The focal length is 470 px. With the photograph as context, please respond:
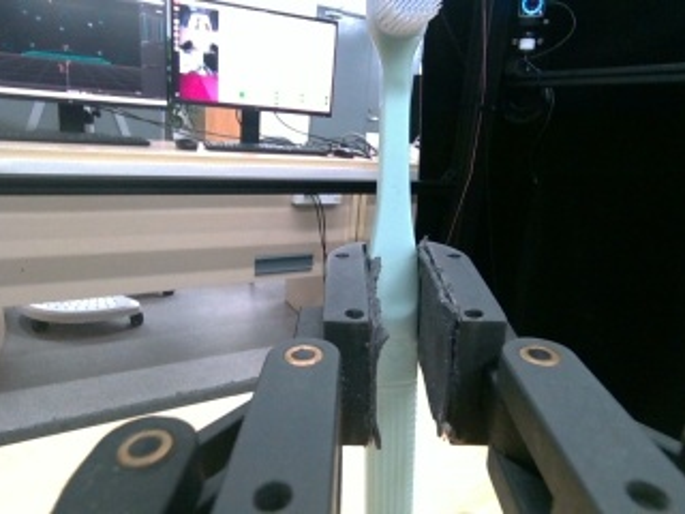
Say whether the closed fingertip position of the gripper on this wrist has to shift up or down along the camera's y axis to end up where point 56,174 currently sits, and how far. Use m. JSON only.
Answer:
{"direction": "up", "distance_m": 0.185}

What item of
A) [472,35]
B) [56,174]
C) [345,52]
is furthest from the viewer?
[345,52]

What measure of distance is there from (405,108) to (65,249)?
58.81 inches

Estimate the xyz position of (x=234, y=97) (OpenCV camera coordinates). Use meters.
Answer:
(-0.424, -0.627, 1.828)

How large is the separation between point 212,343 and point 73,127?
3.201 feet

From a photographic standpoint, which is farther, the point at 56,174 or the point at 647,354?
the point at 647,354

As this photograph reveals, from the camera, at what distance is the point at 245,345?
6.331 ft

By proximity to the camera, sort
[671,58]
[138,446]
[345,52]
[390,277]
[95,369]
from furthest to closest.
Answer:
1. [345,52]
2. [95,369]
3. [671,58]
4. [390,277]
5. [138,446]

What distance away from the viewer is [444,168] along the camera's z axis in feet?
5.044

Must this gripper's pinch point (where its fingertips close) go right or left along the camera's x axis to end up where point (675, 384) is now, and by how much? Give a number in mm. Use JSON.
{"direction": "right", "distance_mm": 812}

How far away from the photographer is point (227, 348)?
190.6cm

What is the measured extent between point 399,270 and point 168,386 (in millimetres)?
1684

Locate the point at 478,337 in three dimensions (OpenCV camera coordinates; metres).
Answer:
(0.023, 0.013, 0.077)

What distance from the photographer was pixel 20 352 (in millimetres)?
1757

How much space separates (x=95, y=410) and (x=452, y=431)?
1.648 metres

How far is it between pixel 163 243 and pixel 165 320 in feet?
2.449

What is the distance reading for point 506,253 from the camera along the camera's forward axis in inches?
62.31

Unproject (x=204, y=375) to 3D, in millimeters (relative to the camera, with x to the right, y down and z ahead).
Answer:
(-503, 433, 1695)

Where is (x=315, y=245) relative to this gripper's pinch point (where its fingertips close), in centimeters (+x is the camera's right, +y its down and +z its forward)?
(-11.1, -5.2, 163.9)

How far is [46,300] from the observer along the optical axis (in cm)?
137.4

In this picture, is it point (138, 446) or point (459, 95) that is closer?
point (138, 446)

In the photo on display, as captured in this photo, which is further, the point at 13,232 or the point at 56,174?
the point at 13,232

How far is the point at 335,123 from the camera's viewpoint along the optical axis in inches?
84.72

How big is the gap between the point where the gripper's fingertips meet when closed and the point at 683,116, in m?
1.297

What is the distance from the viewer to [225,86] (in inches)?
71.02

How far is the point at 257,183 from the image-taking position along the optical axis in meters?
1.217

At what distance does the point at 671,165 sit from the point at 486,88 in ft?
1.853
